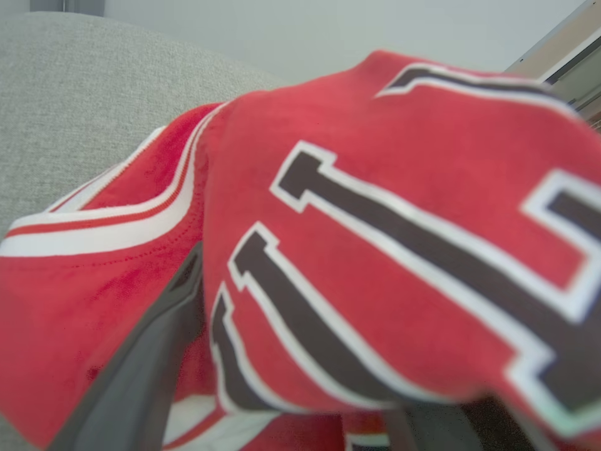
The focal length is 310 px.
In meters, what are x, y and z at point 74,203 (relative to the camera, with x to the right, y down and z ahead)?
(-0.093, -0.009, 0.116)

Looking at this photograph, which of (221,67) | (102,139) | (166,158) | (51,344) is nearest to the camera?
(51,344)

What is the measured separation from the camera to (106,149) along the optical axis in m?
0.157

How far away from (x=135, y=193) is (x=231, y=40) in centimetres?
58.1

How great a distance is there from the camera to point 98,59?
0.193m

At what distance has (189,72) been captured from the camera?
0.232 metres

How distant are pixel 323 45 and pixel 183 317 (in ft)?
2.301

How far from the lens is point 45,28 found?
195 millimetres

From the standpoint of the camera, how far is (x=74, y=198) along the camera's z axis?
117 millimetres

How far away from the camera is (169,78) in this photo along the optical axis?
0.215m

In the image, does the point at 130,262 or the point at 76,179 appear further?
the point at 76,179

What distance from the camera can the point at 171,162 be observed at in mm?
130

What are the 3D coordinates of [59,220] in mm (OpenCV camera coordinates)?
(-94, -2, 108)

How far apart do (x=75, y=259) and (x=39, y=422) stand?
0.172 ft

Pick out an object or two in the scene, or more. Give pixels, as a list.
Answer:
- red jersey (365, 219)

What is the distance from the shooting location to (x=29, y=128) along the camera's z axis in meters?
0.144

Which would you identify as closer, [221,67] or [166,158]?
[166,158]

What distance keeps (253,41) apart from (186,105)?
0.479 m
